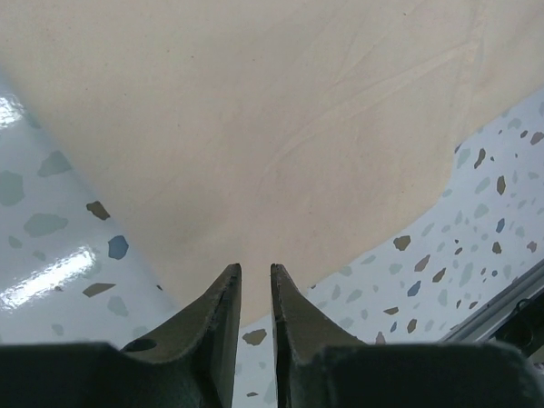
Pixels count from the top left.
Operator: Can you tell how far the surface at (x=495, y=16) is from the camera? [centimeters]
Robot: 28.4 cm.
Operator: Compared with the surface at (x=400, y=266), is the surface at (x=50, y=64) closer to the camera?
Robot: Yes.
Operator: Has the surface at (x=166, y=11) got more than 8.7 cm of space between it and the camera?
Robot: Yes.
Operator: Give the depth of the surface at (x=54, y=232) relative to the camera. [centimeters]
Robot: 20.3 cm.
